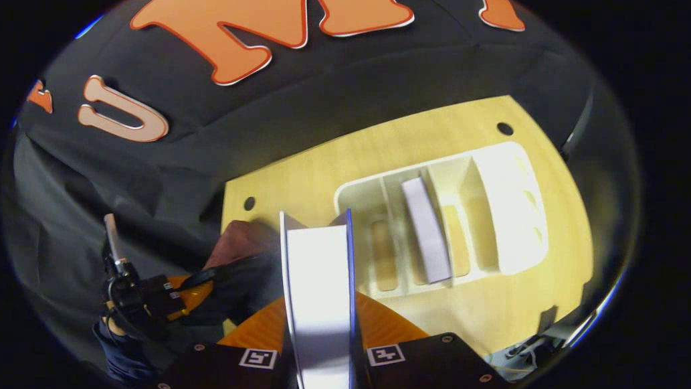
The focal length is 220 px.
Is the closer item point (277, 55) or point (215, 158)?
point (277, 55)

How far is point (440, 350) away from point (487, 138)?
23.47 inches

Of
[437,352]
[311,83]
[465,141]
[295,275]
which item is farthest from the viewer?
[465,141]

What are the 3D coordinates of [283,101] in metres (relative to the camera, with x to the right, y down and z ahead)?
(-0.117, -0.220, 0.404)

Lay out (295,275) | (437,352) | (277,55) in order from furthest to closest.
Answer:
(277,55)
(295,275)
(437,352)

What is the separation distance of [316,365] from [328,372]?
1.0 centimetres

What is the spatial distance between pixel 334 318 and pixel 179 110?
48.5 cm

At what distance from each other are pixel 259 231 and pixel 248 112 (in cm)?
34.1

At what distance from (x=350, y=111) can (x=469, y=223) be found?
0.389m

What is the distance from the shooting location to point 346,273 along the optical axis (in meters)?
0.105

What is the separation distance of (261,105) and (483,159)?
1.424ft

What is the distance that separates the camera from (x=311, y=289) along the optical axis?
3.96 inches

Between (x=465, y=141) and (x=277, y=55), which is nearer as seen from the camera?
(x=277, y=55)

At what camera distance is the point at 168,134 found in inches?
15.18

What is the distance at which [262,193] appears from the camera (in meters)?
0.661

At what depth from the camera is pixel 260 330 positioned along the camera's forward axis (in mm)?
85

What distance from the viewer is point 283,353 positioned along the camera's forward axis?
0.068m

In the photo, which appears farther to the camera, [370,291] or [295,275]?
[370,291]

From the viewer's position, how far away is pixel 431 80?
0.402 metres

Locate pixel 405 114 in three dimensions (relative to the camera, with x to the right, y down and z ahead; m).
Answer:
(0.166, -0.243, 0.546)

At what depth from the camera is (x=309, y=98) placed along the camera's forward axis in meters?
0.413

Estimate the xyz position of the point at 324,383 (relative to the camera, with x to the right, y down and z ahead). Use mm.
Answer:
(-6, 130, 85)

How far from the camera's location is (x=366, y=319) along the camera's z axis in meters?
0.099
